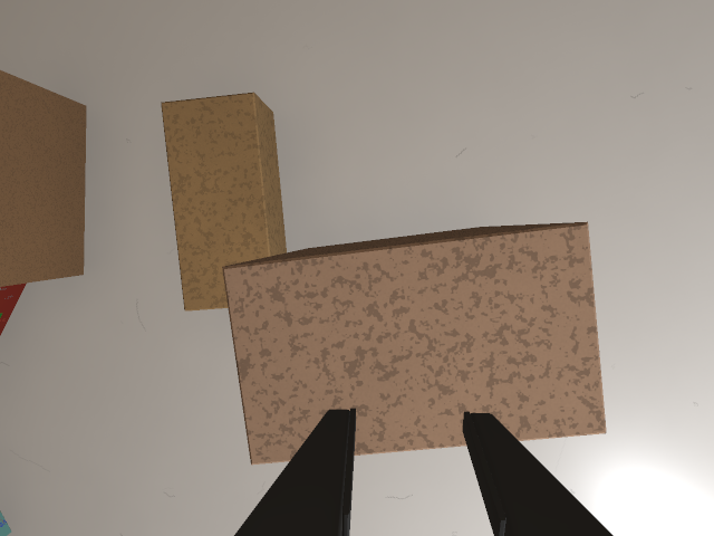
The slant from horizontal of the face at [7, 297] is 90°.
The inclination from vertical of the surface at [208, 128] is 90°.
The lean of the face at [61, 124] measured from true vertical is 0°.
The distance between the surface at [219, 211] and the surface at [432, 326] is 6.2 inches.
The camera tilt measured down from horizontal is 84°.
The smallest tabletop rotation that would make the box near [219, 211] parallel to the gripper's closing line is 84°.
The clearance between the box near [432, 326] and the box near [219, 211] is 0.5 inches.
